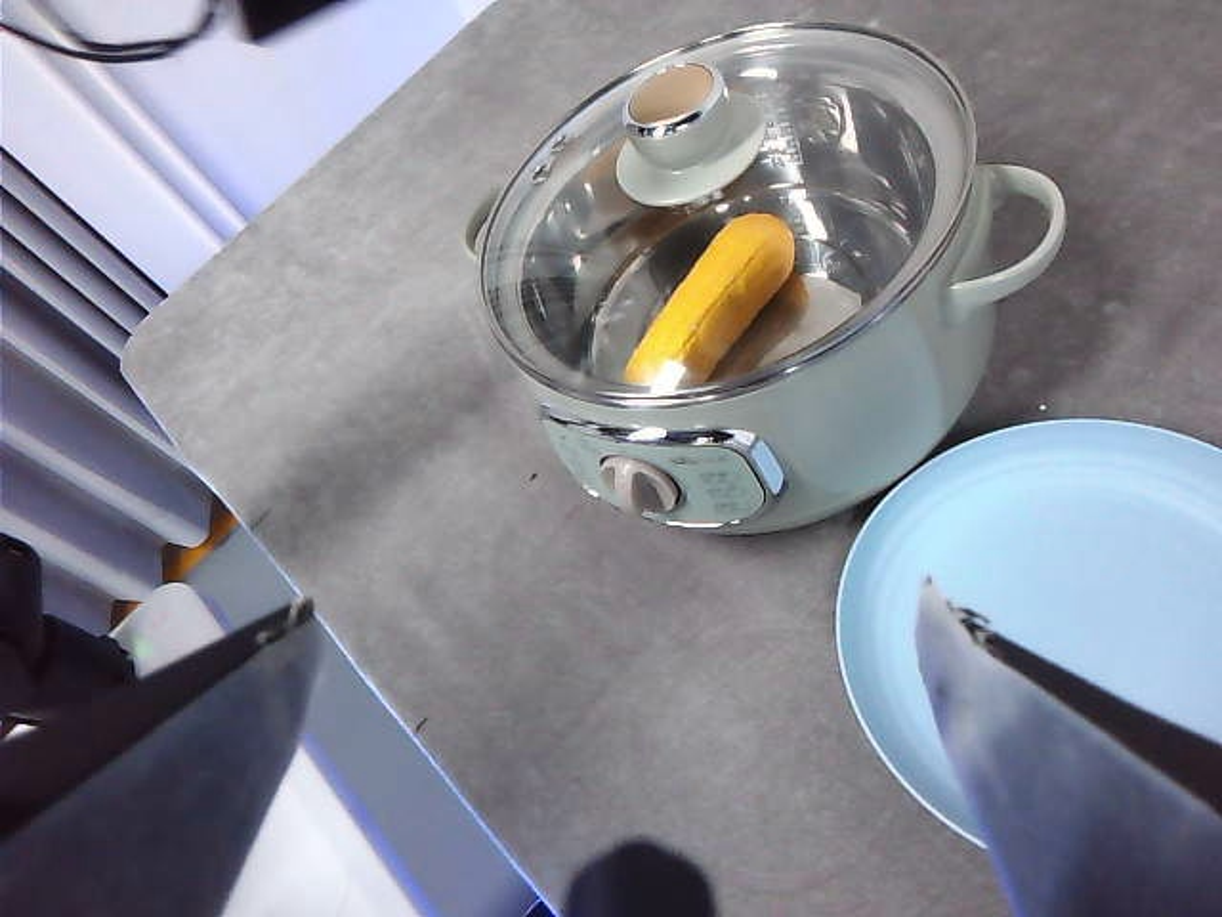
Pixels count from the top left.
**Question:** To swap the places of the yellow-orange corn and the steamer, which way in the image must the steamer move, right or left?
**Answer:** Left

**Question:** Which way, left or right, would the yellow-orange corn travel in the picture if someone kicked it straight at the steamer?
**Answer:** Right

